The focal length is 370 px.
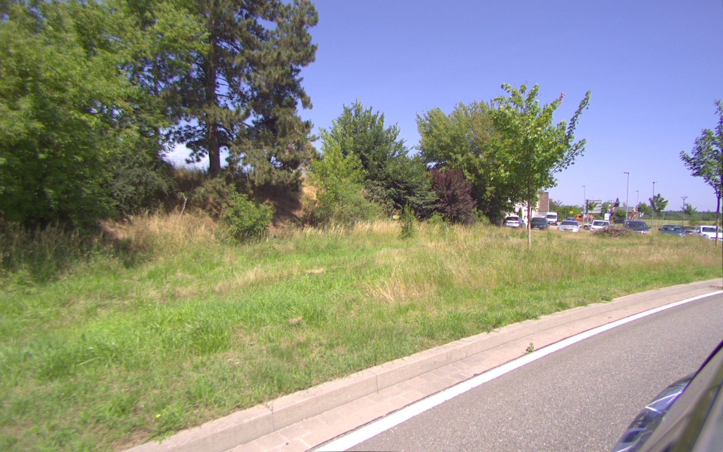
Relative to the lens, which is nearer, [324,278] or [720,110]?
[324,278]

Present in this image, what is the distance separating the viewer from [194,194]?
12681mm

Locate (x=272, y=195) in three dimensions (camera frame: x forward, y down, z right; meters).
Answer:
(18.25, -1.24, -4.09)

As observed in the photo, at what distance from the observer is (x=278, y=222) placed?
15.8 meters

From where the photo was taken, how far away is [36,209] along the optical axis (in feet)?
25.2

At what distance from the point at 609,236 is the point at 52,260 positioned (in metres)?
29.1

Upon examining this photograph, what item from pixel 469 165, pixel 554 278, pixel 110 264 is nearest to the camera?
pixel 110 264

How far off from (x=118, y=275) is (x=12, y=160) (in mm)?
3176

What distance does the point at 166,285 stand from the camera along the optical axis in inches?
267

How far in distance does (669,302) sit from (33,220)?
13.4 meters

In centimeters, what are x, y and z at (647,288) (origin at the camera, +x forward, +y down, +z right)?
(786, 135, 612)

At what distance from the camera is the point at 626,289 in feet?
24.8

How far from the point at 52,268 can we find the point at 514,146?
13465mm

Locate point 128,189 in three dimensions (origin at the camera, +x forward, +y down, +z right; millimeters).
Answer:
(10817, -907, -6593)

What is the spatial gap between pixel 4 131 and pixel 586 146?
13.8 metres

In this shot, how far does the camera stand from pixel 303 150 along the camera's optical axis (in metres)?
15.0

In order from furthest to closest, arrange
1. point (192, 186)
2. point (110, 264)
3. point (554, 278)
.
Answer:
point (192, 186)
point (554, 278)
point (110, 264)

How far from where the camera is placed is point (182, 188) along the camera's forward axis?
14067 mm

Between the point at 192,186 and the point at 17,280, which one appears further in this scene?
the point at 192,186

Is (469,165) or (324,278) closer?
(324,278)

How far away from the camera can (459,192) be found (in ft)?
88.7

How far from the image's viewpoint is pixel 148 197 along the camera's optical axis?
37.8 feet

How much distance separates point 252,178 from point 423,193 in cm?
1417
